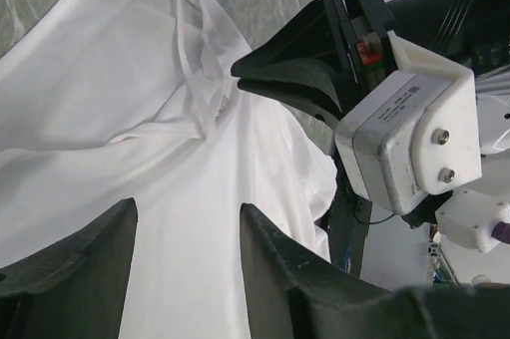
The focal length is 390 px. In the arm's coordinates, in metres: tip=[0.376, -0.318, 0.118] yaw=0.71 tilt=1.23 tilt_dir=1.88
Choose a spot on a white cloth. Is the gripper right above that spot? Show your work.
White cloth: at (116, 102)
Where the gripper would land: (59, 214)
Offset right in the image ≈ 0.034 m
Offset up in the image ≈ 0.073 m
Image right, in the arm's axes = (cos(yaw), sin(yaw)) = (cos(0.71), sin(0.71)) = (0.758, 0.652)
Image up, in the arm's axes = (-sin(yaw), cos(yaw)) = (-0.652, 0.758)
Move = offset right · image right + offset up · image up = 0.034 · (0.758, 0.652) + 0.073 · (-0.652, 0.758) = (-0.022, 0.078) m
Goal = tip + move = (0.376, -0.318) + (-0.022, 0.078) = (0.354, -0.240) m
Distance to move = √((-0.022)² + 0.078²) = 0.081 m
Lined up (within 0.02 m)? 0.081 ≥ 0.02, so no
